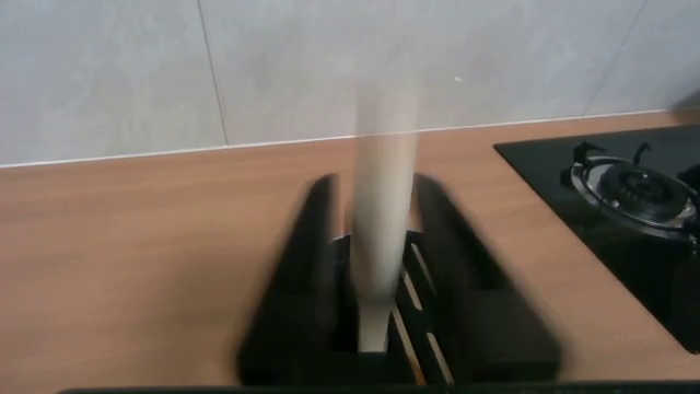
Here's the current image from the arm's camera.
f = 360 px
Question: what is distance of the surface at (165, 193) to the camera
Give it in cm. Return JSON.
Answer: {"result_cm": 56.4}

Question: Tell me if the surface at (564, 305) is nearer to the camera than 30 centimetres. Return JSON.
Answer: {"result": false}

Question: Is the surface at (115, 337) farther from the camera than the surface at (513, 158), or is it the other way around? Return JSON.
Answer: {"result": "surface at (513, 158)"}

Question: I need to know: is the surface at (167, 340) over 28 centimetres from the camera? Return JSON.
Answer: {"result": true}

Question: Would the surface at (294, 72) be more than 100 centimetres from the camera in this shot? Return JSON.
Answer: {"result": false}

